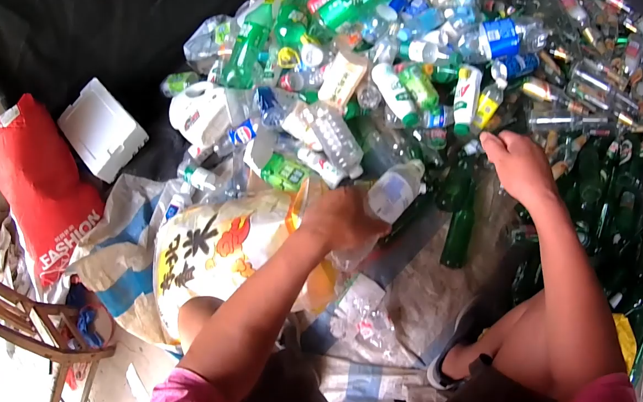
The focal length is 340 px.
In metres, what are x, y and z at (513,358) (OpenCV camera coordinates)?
(0.269, 0.231, 0.394)

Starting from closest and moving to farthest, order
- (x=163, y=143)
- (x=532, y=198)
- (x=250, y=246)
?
(x=532, y=198)
(x=250, y=246)
(x=163, y=143)

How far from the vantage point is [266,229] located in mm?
677

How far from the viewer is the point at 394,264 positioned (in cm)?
92.2

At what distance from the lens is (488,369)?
44.7 cm

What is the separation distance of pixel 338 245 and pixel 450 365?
0.525 m

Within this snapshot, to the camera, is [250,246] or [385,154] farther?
[385,154]

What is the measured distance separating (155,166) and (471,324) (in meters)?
1.143

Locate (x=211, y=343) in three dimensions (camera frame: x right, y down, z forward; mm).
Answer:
(-130, 162, 353)

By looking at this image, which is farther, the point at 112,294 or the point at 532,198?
the point at 112,294

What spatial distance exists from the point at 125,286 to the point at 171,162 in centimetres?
49.4

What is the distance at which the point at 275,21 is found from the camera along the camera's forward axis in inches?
37.85

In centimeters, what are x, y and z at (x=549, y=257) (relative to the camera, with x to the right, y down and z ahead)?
(27.2, 7.0, 34.1)

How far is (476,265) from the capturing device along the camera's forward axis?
878mm

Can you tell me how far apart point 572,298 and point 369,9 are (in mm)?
875

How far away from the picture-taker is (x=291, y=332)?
2.766ft

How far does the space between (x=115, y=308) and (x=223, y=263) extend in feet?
1.330

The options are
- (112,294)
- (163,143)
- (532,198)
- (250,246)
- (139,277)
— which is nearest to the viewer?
(532,198)

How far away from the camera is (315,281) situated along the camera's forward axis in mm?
688

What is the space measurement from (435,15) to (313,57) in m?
0.377

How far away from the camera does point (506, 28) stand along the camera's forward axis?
0.735m

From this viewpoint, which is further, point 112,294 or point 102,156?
point 102,156

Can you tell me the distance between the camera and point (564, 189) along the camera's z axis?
2.794 feet
